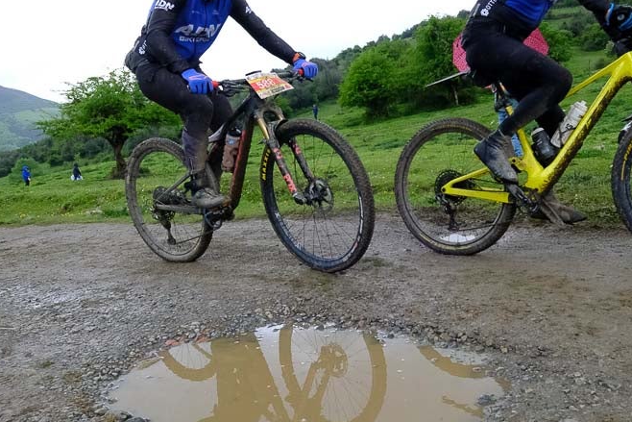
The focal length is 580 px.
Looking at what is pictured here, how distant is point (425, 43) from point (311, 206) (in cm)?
6318

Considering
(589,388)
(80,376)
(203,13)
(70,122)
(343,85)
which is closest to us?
(589,388)

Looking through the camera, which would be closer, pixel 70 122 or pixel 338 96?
pixel 70 122

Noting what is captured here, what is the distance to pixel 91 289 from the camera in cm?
517

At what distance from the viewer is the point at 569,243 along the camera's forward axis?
4.82 metres

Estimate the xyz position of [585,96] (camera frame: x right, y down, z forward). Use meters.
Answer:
(2.28, -0.96, 4.82)

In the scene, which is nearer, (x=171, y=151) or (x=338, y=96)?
(x=171, y=151)

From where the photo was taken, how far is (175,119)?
47.3 metres

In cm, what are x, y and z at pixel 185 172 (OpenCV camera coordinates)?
(-123, -36, 576)

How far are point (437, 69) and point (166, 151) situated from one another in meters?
58.8

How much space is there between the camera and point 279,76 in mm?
5085

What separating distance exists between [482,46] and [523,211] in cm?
138

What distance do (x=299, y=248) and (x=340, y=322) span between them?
1505 mm

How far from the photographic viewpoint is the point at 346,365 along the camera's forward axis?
315 centimetres

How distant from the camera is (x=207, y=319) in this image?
13.3 feet

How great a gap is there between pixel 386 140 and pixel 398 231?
2687 centimetres

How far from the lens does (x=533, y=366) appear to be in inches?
108

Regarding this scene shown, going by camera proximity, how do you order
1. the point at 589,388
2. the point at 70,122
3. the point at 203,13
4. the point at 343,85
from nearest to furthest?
the point at 589,388 < the point at 203,13 < the point at 70,122 < the point at 343,85

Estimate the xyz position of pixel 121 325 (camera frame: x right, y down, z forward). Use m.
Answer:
(-1.32, 0.80, 4.10)

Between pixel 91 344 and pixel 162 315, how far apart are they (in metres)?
0.56

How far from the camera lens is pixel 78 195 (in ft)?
45.8

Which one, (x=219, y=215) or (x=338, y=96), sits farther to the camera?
(x=338, y=96)

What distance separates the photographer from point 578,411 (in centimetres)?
226
